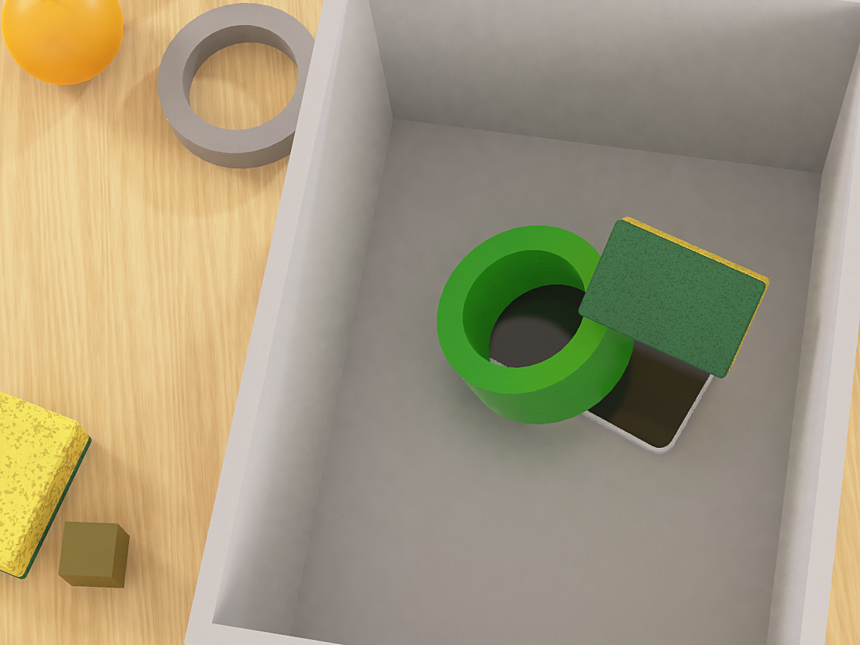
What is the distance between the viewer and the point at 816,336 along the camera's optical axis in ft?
3.480

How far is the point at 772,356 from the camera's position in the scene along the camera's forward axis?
117.0cm

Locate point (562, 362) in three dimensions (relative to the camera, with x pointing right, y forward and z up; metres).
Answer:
(0.076, 1.094, -0.023)

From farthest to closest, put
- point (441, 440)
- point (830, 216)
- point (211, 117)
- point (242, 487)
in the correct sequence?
point (211, 117), point (441, 440), point (830, 216), point (242, 487)

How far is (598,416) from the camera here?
3.796 feet

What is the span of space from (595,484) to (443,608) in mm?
118

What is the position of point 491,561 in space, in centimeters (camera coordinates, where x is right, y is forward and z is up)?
(3.7, 114.0, -14.3)

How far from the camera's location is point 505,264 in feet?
3.757

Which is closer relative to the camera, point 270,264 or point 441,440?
point 270,264

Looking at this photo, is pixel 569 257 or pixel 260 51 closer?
pixel 569 257

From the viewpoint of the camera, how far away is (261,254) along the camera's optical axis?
1.221 meters

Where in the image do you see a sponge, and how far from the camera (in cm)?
(673, 296), 105.6 cm

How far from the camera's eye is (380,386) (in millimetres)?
1182

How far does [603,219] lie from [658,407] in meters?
0.131

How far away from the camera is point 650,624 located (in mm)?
1120

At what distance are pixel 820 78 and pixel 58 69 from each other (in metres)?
0.481

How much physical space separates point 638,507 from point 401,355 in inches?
6.88

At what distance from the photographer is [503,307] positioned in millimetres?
1177
